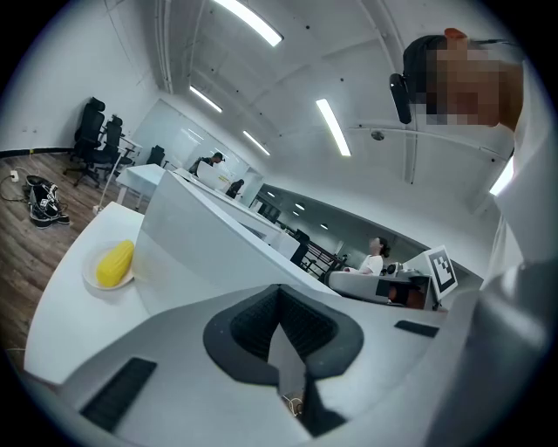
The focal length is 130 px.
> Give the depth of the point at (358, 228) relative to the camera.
193.4 in.
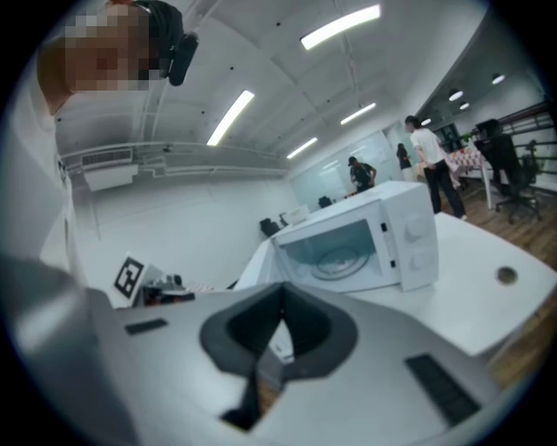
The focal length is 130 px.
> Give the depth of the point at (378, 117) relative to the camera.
136.5 in.
